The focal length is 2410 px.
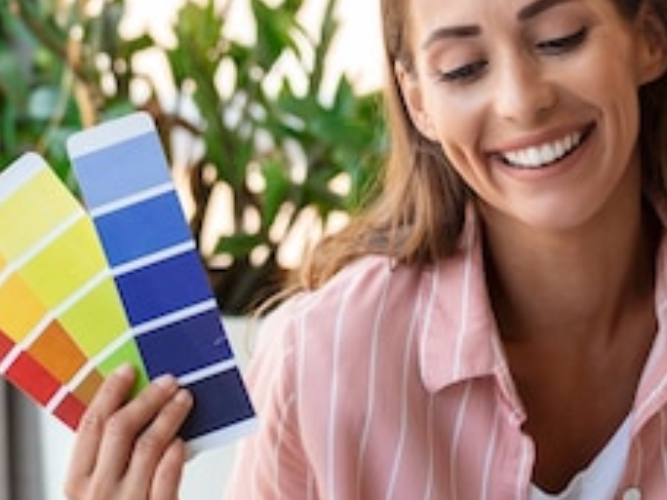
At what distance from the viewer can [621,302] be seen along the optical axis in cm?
193

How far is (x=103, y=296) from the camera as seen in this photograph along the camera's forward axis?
1425 millimetres

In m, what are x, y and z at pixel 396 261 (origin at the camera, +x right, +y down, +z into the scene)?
(0.05, 0.01, 1.90)

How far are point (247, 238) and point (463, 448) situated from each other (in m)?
1.18

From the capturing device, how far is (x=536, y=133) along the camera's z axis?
1775mm

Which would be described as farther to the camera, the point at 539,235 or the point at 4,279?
the point at 539,235

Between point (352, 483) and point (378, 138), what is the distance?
1143mm

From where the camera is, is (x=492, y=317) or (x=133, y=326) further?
(x=492, y=317)

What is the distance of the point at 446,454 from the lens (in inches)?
72.0

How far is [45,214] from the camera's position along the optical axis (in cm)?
137

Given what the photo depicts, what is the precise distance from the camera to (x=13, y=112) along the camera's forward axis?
9.95 ft

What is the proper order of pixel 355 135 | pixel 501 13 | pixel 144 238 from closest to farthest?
pixel 144 238, pixel 501 13, pixel 355 135

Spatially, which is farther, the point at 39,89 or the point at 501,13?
the point at 39,89

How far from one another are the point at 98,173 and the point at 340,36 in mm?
2192

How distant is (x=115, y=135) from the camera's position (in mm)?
1351

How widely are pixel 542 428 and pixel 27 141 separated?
135cm

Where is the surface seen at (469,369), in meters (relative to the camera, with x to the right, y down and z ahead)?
(0.10, 0.09, 1.81)

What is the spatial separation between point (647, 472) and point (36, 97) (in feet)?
4.53

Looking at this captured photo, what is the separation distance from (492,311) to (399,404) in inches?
5.4

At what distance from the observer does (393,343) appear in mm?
1844

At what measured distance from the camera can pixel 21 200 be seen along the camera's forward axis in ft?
4.48

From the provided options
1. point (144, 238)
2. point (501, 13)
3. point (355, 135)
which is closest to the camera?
point (144, 238)

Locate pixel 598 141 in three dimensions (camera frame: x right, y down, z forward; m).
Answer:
(0.20, -0.08, 1.80)
